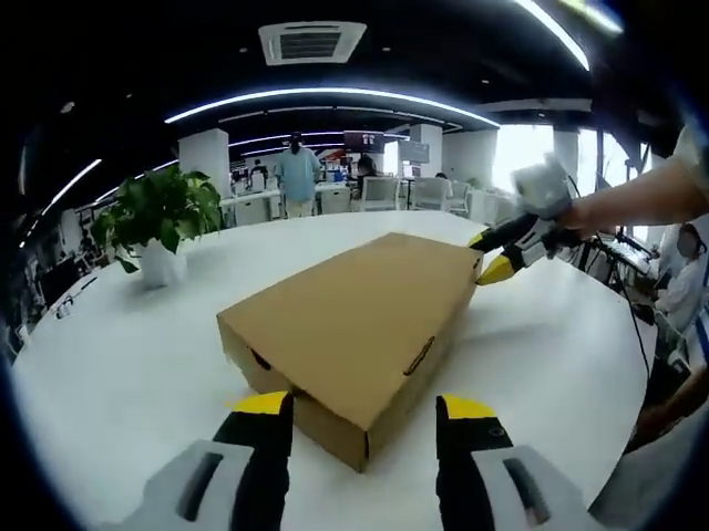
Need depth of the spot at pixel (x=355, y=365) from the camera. Estimated at 12cm.
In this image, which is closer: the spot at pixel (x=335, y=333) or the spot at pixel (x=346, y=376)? That's the spot at pixel (x=346, y=376).
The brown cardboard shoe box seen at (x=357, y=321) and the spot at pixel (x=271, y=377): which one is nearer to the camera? Closer: the spot at pixel (x=271, y=377)
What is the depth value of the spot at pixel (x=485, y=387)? I'd say 21cm.
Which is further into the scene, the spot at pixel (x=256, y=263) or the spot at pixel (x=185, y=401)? The spot at pixel (x=256, y=263) sits farther back.
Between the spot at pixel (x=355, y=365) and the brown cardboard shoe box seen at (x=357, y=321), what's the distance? Roughly 4cm.
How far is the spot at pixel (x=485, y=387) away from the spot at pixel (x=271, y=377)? 21cm or so.
